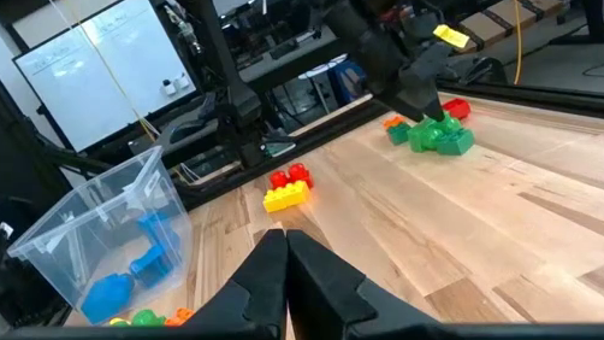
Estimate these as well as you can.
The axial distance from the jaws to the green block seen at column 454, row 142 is 37.1 cm.
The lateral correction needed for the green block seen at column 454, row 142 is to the right.
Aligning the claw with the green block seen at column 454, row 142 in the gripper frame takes 23.9 cm to the right and 7.3 cm down.
